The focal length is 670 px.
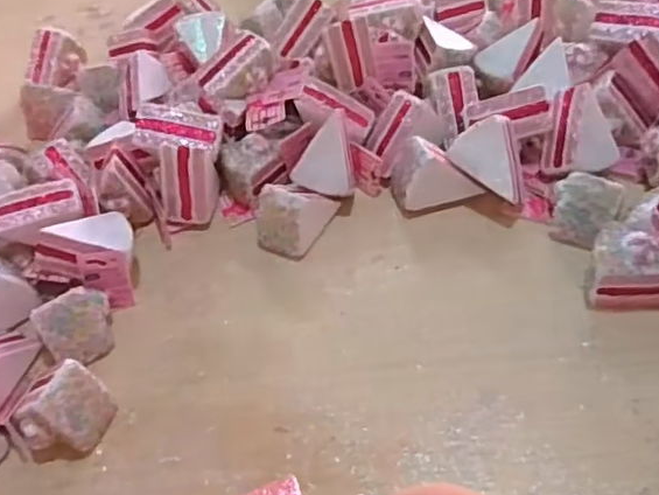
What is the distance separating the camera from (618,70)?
0.747m

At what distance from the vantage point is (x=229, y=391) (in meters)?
0.588

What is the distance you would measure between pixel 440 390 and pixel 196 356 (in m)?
0.225

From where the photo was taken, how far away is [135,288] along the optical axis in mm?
687

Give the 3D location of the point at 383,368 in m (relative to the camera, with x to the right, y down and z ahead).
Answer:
(0.047, 0.107, 0.593)

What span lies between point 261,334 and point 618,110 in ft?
1.495

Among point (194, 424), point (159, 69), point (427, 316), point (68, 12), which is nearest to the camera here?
point (194, 424)

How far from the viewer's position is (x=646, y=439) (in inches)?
20.76

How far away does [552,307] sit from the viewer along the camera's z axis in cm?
62.3

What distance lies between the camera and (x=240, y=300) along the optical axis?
0.663 metres

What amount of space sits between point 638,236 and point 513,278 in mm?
120

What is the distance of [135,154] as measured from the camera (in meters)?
0.737

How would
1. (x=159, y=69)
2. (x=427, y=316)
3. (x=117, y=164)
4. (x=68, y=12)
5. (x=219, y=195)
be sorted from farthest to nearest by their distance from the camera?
(x=68, y=12) > (x=159, y=69) > (x=219, y=195) > (x=117, y=164) > (x=427, y=316)

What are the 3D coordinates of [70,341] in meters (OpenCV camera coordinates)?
(-0.231, 0.084, 0.598)

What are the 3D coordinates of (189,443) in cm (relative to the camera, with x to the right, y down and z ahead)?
(-11.7, 16.4, 55.9)

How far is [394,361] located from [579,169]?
27.5cm

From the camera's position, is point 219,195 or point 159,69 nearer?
point 219,195

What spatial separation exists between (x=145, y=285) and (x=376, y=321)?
243mm

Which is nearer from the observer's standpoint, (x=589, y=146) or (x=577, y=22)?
(x=589, y=146)

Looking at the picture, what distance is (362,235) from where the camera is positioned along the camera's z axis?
0.713 m

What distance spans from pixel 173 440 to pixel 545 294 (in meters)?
0.362

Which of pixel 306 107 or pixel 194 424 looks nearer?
pixel 194 424

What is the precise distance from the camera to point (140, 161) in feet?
2.430
